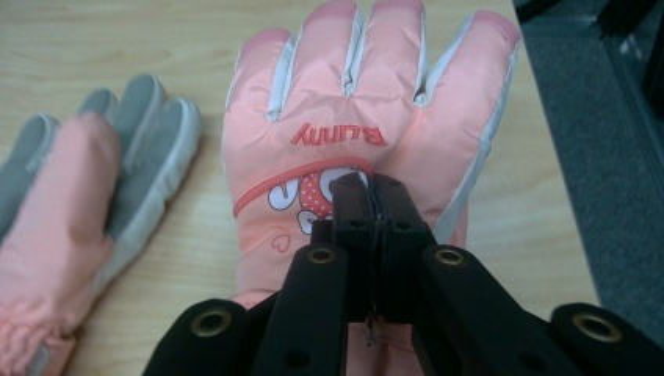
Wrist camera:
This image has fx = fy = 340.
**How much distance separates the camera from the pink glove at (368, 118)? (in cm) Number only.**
12.9

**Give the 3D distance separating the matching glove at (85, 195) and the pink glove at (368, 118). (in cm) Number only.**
13.8

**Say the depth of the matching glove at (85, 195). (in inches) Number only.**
6.3

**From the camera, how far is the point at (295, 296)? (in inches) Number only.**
2.4

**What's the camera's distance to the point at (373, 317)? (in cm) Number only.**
8.6

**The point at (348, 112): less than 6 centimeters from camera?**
no

